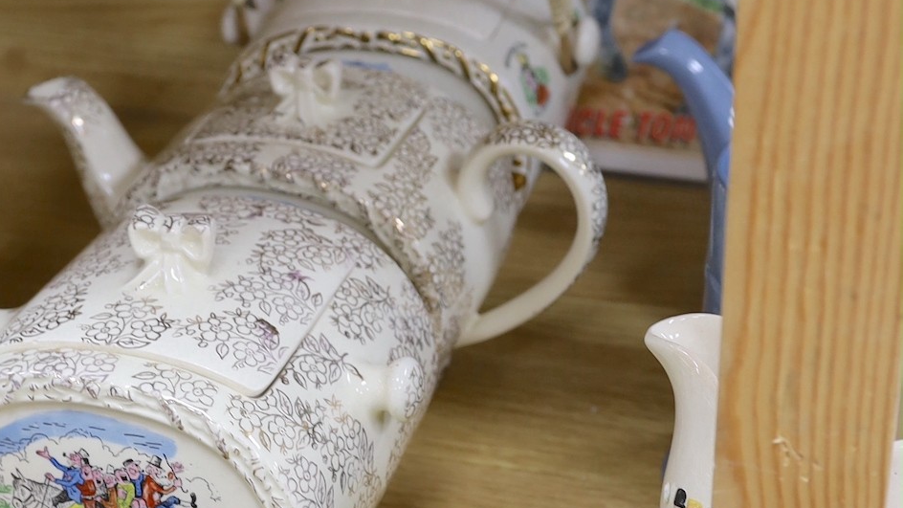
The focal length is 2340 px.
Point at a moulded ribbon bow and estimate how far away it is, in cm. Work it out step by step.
Pixel: (169, 249)
Edge pixels: (132, 219), (203, 276)
Size in the image = √((203 - 132)² + (276 - 219)²) = 91 px
Physical size ≈ 3.4 cm
Distance from the camera = focal length · physical size / size in the image = 2340 · 3.4 / 91 = 87.4 cm
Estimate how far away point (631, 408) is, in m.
1.047
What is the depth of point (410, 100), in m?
1.004
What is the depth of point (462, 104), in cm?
103.1
